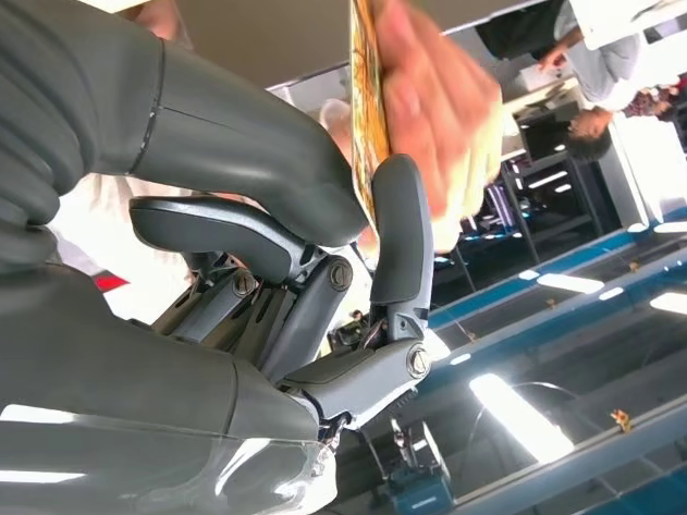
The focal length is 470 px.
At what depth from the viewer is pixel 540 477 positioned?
2.111m

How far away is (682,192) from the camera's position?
445.5 cm

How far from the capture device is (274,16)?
14.28 inches

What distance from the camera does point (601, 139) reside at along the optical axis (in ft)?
7.150

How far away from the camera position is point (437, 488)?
2034 millimetres

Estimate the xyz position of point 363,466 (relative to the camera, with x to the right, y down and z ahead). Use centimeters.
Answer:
(12.2, 127.1, 282.7)

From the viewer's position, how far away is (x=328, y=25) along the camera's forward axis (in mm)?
363

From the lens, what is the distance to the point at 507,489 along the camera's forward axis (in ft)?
6.937

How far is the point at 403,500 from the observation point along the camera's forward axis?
2.031m

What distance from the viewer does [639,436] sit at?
210.0 cm

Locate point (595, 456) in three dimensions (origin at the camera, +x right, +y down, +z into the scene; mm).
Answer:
(1189, 944, 2102)
